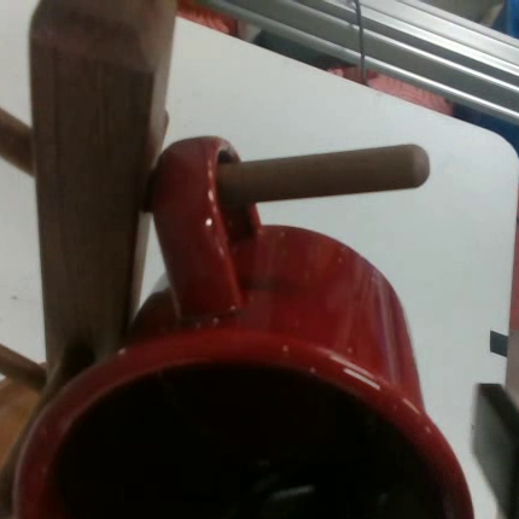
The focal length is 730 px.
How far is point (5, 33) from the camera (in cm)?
53.9
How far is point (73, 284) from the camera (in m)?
0.19
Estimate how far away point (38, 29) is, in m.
0.13
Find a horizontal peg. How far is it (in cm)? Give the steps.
Position in the image: (322, 173)
Edge pixels: (218, 190), (429, 167)
Span in pixels = √((429 − 218)² + (190 − 167)²) = 212 px
Physical span ≈ 4.6 cm
Distance = focal length × physical span ÷ span in pixels = 730 × 4.6 ÷ 212 = 15.8 cm
